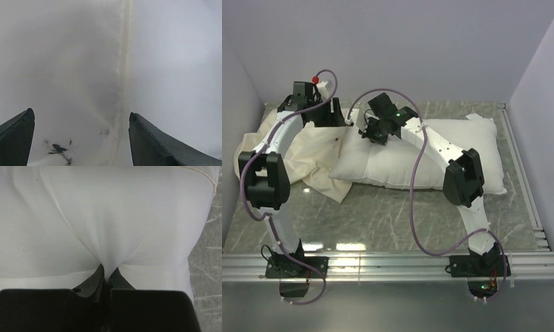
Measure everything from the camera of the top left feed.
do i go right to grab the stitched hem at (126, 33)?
Yes
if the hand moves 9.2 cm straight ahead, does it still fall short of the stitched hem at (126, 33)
No
